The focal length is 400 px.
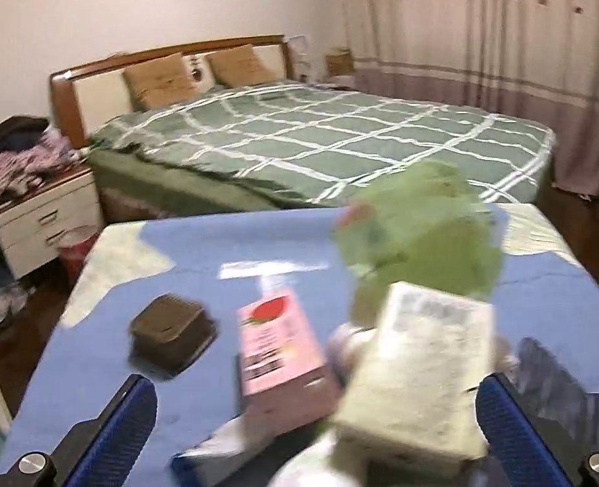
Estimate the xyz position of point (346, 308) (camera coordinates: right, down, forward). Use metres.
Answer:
(0.045, 0.062, 0.376)

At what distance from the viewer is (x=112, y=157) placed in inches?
69.93

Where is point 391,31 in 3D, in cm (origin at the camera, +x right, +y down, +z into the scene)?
(76.7, -182.8, 297.4)

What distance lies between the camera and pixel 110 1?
187.6 centimetres

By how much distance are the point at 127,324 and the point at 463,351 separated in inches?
12.30

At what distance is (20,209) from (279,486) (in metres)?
1.892

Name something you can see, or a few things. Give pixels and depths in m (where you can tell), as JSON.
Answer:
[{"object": "pink carton", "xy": [283, 363], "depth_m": 0.238}, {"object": "green checked bed", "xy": [315, 138], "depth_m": 1.618}, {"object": "blue-covered table", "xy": [112, 394]}, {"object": "dark square tub", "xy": [171, 334], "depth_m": 0.312}, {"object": "pale carton", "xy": [418, 376], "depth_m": 0.203}, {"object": "crumpled green bag", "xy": [418, 234], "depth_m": 0.295}]

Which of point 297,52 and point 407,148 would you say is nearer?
point 407,148

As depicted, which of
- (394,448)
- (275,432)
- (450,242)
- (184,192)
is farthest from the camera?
(184,192)

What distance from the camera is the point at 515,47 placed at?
2.388 meters

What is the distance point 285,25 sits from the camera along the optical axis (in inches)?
116.15

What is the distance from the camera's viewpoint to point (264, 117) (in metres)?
2.046

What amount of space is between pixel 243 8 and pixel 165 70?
91.9cm

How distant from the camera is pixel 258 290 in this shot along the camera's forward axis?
1.335 feet

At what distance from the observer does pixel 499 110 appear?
2.661 meters

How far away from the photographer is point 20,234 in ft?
5.093

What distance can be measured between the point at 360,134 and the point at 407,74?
180.3 centimetres
